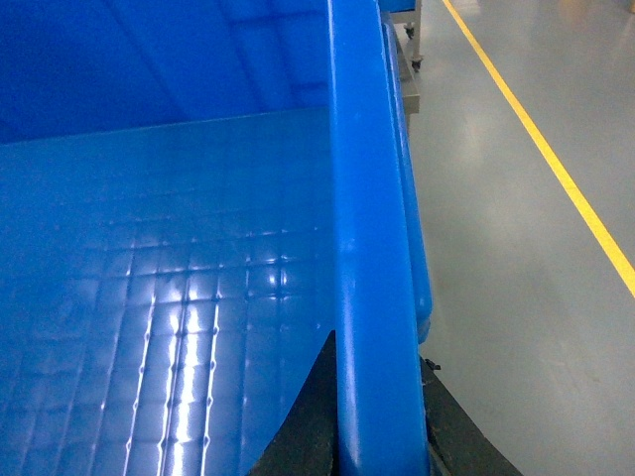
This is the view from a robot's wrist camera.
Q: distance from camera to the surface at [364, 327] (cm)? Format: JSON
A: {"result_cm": 7.5}
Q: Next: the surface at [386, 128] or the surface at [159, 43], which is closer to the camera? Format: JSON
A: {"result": "surface at [386, 128]"}
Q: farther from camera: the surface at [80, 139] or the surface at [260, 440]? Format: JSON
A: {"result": "surface at [80, 139]"}
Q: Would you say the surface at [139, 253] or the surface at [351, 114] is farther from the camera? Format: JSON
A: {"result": "surface at [139, 253]"}
